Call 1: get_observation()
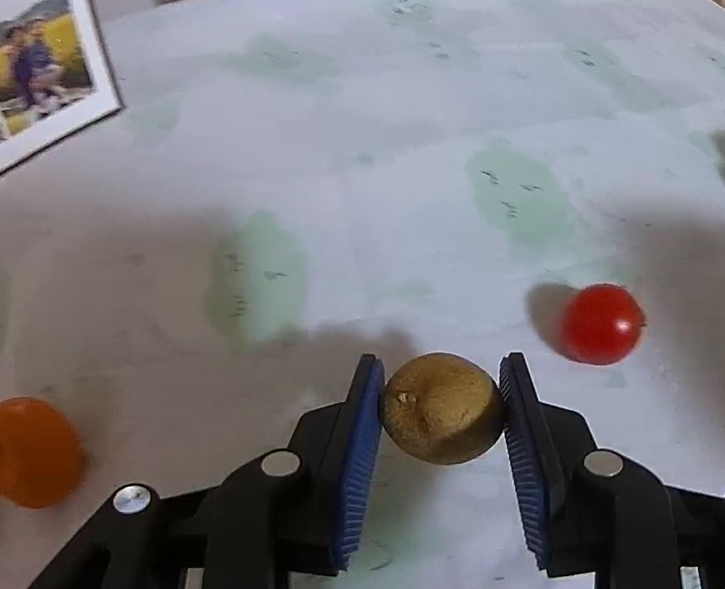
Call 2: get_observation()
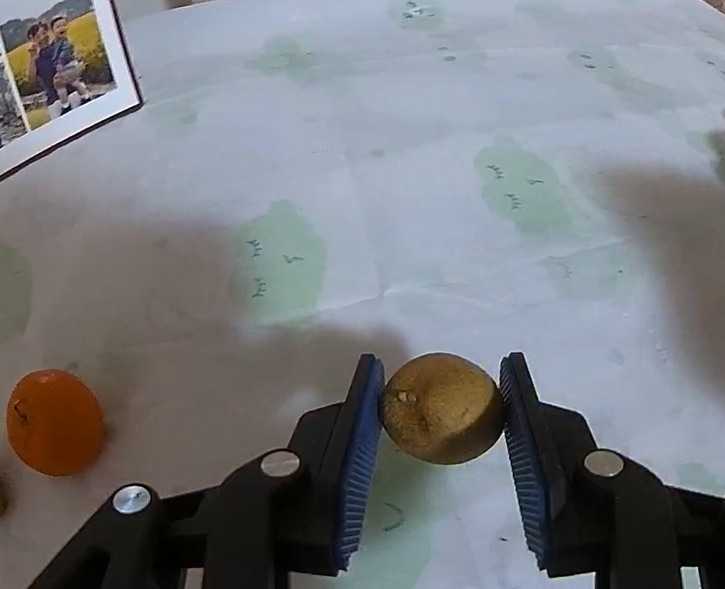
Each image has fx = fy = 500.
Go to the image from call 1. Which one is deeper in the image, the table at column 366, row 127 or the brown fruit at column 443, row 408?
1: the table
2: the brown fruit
1: the table
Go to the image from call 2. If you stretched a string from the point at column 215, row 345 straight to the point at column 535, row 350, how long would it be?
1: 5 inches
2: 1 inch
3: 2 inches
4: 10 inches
1: 5 inches
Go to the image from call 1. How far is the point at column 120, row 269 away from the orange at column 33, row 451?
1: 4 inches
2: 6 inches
1: 4 inches
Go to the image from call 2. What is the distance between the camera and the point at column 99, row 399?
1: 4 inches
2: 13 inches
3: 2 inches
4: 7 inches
4: 7 inches
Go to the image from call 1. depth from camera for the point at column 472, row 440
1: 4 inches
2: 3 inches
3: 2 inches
1: 4 inches
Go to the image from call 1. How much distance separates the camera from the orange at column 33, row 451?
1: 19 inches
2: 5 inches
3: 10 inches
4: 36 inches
2: 5 inches
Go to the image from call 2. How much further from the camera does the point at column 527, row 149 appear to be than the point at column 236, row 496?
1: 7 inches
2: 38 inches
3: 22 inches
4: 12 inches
1: 7 inches
